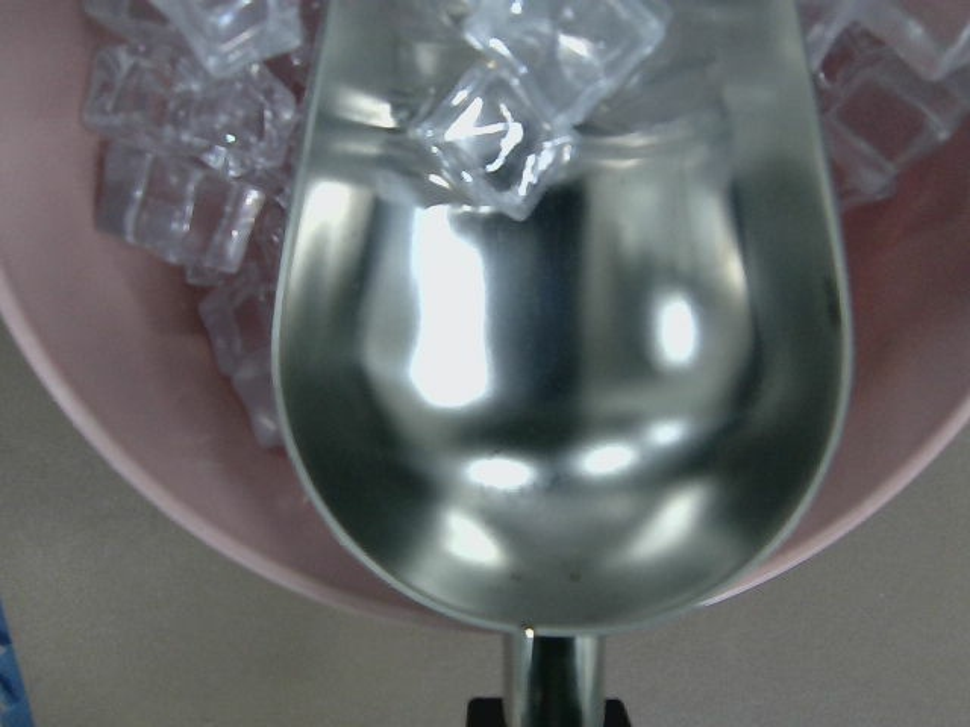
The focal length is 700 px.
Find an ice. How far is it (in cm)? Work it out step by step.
Pixel: (520, 159)
Opposite edges: (447, 97), (545, 188)
Size in the image = sqrt((545 - 447)^2 + (188 - 97)^2) = 134 px
True size: about 2.6 cm
Distance from the camera = focal length * true size / size in the image = 700 * 2.6 / 134 = 13.6 cm
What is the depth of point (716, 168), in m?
0.140
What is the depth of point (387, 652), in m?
0.234
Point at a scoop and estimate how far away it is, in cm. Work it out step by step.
Pixel: (561, 417)
Opposite edges: (275, 363), (849, 363)
Size in the image = 849 - 275 = 574 px
True size: about 10.3 cm
Distance from the camera = focal length * true size / size in the image = 700 * 10.3 / 574 = 12.6 cm
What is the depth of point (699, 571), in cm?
12.4
